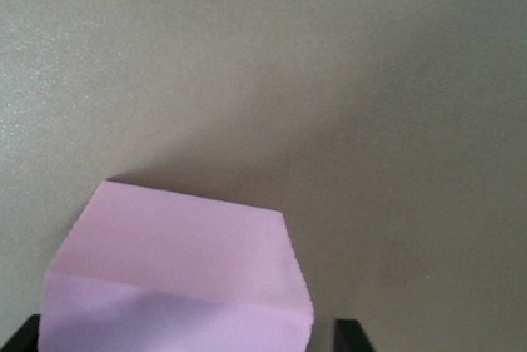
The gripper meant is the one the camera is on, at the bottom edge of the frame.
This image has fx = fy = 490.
### Teleop check: in the wrist view, should I jog up or down to line up with the pale lilac matte foam cube at (172, 343), and how far?
Up 0.025 meters

### The pale lilac matte foam cube at (172, 343) is how far from the camera?
Approx. 0.111 meters

### How far across, left or right, is the pale lilac matte foam cube at (172, 343) from the jaws?
Left 0.002 meters

